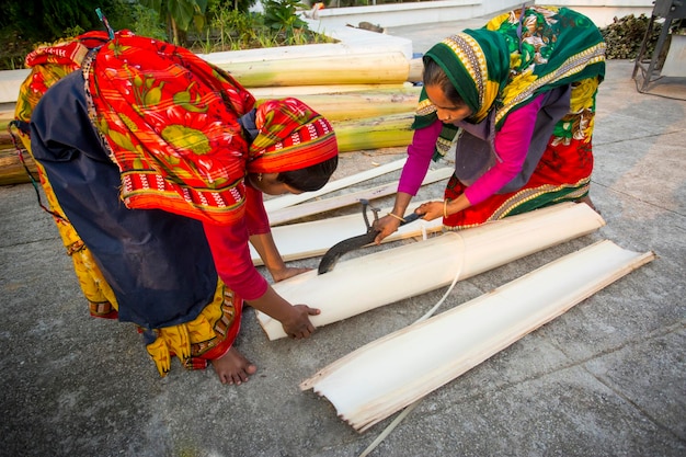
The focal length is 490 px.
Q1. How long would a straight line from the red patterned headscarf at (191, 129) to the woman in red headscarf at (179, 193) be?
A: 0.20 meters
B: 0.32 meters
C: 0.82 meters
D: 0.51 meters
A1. A

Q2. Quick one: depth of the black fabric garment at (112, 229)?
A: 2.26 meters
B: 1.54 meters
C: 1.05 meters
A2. B

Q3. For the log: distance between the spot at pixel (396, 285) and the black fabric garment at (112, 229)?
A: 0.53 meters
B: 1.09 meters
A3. B

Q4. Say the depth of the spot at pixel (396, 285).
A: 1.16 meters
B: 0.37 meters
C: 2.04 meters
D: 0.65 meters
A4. C

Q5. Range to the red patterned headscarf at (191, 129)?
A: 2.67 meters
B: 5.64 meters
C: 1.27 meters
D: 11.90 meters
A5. C

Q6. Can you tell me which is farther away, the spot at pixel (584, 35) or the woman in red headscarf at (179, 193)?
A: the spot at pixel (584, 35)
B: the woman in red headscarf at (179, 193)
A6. A

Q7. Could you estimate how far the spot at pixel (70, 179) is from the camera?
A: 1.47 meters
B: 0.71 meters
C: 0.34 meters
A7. A

